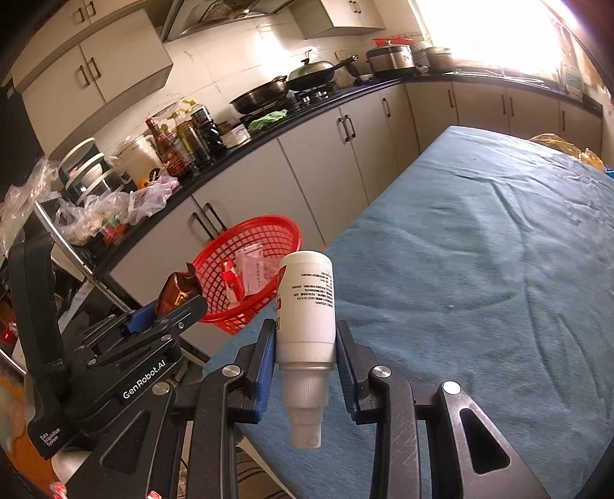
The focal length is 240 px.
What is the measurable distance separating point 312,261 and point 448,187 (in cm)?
28.0

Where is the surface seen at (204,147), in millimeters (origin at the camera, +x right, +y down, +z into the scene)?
(-359, -429, 730)

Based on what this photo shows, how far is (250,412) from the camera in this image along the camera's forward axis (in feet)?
0.213

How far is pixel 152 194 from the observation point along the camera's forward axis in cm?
59.7

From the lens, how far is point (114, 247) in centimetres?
59.3

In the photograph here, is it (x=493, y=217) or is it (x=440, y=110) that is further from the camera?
(x=440, y=110)

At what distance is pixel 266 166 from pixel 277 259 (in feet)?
1.894

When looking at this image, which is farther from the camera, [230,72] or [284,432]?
[230,72]

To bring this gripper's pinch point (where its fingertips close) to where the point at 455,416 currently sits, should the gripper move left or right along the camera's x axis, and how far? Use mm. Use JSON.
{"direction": "right", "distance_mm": 46}

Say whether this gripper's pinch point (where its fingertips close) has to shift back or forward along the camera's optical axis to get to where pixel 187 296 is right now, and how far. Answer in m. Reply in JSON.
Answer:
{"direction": "forward", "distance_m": 0.043}

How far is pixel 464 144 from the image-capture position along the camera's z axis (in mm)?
348

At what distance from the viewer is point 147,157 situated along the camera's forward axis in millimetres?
726

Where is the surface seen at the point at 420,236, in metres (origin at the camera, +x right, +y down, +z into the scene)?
(0.132, -0.032, 0.239)

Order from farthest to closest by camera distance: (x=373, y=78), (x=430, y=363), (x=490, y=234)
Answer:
(x=373, y=78), (x=490, y=234), (x=430, y=363)

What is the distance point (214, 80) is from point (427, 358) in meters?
1.495

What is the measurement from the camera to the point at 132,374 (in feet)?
0.284

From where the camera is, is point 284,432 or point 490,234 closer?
point 284,432

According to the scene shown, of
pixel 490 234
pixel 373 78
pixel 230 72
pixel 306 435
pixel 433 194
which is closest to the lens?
pixel 306 435

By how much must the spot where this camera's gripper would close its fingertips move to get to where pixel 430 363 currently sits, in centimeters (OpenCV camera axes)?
(9.6, 3.8, 1.9)

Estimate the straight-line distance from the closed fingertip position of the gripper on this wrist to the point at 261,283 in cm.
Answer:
26.6

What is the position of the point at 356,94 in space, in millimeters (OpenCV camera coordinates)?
(275, -874, 954)

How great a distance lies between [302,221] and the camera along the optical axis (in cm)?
103.9

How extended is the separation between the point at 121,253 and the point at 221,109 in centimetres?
97.2

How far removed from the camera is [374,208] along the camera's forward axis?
29.8cm

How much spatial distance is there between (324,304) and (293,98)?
53.07 inches

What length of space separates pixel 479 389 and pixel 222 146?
3.376 ft

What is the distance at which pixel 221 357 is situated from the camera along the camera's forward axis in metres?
0.224
